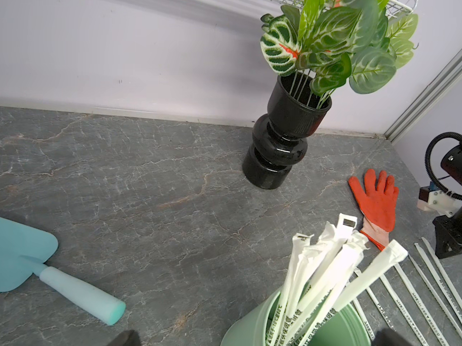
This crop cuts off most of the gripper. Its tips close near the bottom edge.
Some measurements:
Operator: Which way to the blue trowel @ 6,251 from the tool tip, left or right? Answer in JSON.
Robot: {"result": "left"}
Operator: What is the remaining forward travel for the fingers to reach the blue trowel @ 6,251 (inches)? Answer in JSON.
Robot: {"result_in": 6.7}
